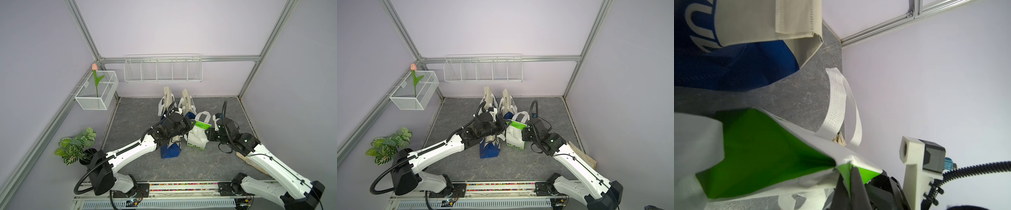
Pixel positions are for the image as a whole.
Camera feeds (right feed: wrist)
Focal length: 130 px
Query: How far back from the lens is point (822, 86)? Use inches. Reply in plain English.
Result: Point (822, 86) lies at roughly 20.2in from the camera.
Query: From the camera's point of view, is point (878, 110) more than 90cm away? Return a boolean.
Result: False
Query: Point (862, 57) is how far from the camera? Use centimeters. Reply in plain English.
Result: Seen from the camera, point (862, 57) lies at a depth of 69.1cm.
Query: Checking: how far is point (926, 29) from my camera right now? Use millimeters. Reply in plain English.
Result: From the viewpoint of this photo, point (926, 29) is 555mm away.
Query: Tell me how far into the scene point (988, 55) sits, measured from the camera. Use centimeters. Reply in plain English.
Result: Measured from the camera, point (988, 55) is 45.5cm away.
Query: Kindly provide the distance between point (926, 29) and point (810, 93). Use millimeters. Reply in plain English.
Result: Between point (926, 29) and point (810, 93), the distance is 580mm.
